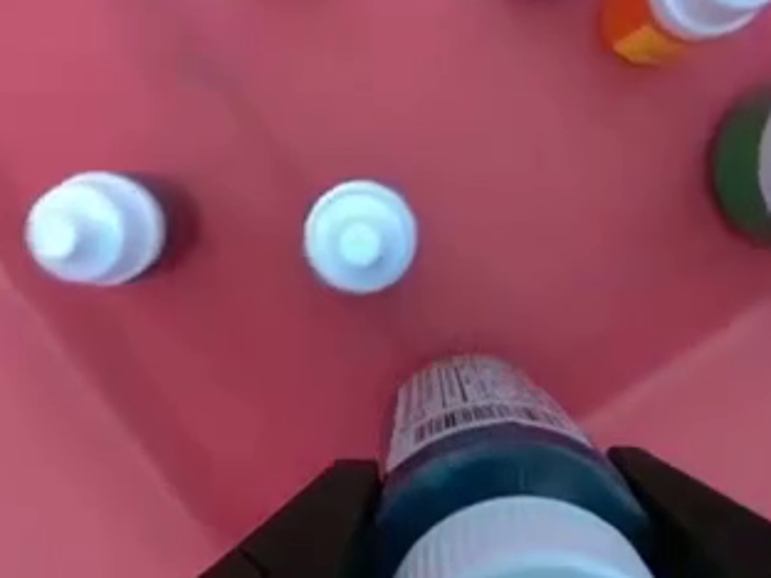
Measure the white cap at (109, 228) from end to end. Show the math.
Actual size: about 2.2 cm
Edges: (25, 228), (164, 228)
Size in pixels = 164 - 25 = 139 px
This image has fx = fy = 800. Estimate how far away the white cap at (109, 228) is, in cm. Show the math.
Depth = focal length * actual size / size in pixels = 800 * 2.2 / 139 = 12.7 cm
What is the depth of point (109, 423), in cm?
16.7
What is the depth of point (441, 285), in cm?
16.6
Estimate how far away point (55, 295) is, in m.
0.16
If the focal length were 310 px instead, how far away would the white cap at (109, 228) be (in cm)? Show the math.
Depth = focal length * actual size / size in pixels = 310 * 2.2 / 139 = 4.9 cm
